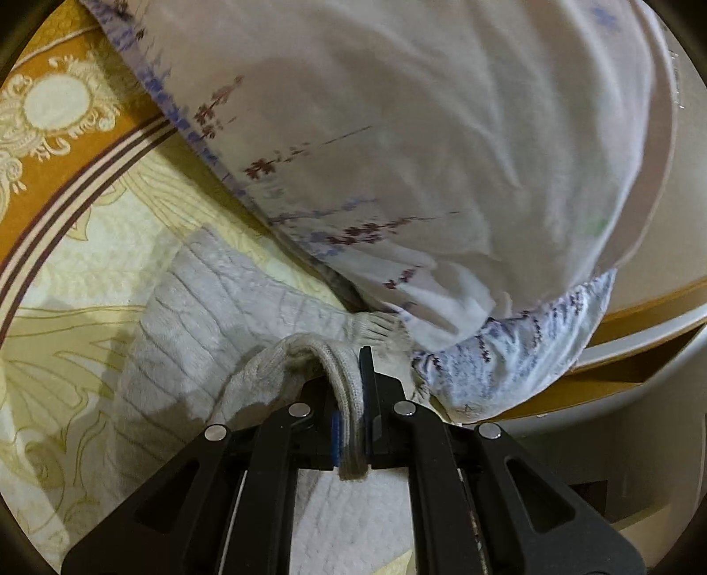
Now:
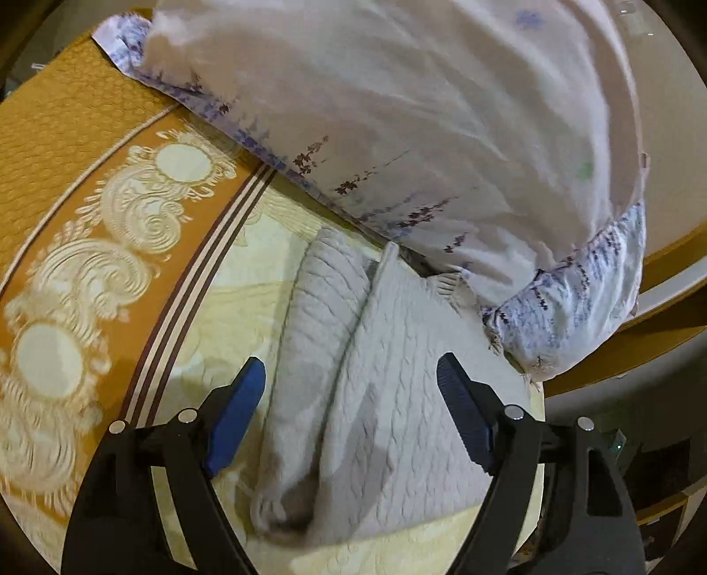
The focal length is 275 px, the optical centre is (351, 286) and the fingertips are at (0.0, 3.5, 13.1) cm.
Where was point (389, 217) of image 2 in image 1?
[316, 226]
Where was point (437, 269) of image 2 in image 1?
[371, 305]
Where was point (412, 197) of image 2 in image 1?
[357, 205]
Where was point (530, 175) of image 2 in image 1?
[537, 215]
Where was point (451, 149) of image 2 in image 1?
[441, 144]
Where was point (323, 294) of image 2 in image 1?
[175, 343]
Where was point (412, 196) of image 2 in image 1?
[358, 203]
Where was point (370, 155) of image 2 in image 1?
[308, 125]
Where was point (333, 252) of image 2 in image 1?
[202, 270]
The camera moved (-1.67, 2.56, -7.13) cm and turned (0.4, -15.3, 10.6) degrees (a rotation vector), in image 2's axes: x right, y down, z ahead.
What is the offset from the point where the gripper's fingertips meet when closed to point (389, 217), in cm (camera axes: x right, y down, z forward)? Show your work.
In image 1: (316, 226)
Lens distortion: too large to triangulate
Depth by eye ≈ 22.4 cm
Right of the camera ≈ 3.2 cm
Down from the camera ≈ -5.8 cm
Offset = (right, down, depth) − fingertips = (3.2, -5.8, 22.4) − (0.0, 3.5, 13.1) = (3.2, -9.3, 9.3) cm
Between the fingers? no
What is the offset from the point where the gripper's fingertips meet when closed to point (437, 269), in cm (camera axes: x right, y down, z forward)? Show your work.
In image 1: (371, 305)
Lens distortion: small
Without the rotation = (371, 305) rotated by (-0.4, 15.3, -10.6) degrees = (451, 297)
Shift in y = 297 − 269 = 28 px
Pixels from centre = 297 − 286 = 11 px
Depth = (focal length × move down − pixels from centre × move ahead) / shift = (275 × 2.56 − 11 × (-7.13)) / 28 = (704 − (-78.43)) / 28 = 782.43 / 28 = 27.9 cm
Right of the camera ≈ 9.1 cm
Down from the camera ≈ -1.8 cm
Offset = (right, down, depth) − fingertips = (9.1, -1.8, 27.9) − (0.0, 3.5, 13.1) = (9.1, -5.3, 14.8) cm
Between the fingers? no
